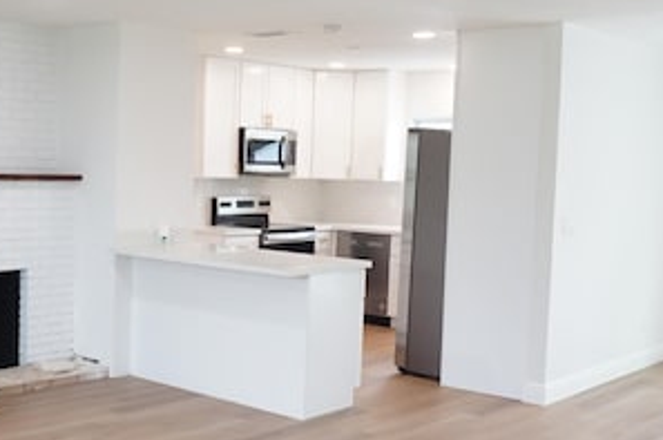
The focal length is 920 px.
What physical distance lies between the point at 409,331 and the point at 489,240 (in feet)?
3.42

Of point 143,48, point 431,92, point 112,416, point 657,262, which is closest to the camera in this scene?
point 112,416

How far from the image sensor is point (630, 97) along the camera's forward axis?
713 cm

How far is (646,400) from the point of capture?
666 centimetres

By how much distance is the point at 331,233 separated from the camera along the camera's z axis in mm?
9335

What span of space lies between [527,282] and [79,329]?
3118mm

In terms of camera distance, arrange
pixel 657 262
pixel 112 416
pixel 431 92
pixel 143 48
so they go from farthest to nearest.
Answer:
pixel 431 92
pixel 657 262
pixel 143 48
pixel 112 416

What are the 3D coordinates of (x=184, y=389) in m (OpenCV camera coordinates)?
(-0.99, 1.14, 6.07)

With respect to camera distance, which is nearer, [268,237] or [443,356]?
[443,356]

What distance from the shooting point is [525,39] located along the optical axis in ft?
20.5

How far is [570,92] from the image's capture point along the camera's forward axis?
6278 millimetres

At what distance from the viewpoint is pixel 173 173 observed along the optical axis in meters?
6.61

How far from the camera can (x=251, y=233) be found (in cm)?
747

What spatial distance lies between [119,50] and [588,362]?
396 centimetres

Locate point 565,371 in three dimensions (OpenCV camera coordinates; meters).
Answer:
(1.56, 1.03, 6.54)

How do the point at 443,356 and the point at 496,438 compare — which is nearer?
the point at 496,438

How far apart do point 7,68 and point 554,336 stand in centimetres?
413

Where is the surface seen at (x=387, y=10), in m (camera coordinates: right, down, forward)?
(0.31, -1.24, 5.64)

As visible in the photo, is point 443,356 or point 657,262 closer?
point 443,356

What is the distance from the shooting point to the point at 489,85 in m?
6.39

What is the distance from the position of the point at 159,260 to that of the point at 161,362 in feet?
2.52

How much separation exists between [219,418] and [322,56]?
3935 millimetres

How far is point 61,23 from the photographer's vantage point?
6233 millimetres
